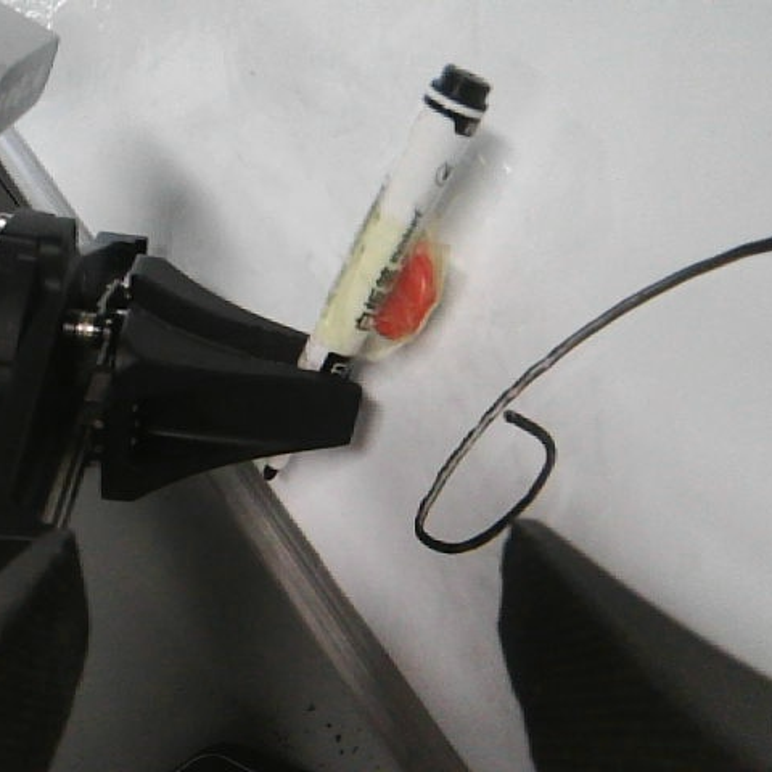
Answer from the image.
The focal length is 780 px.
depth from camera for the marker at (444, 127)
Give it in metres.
0.193 metres
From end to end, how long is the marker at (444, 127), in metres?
0.089 metres
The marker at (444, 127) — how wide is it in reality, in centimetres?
1.5 centimetres
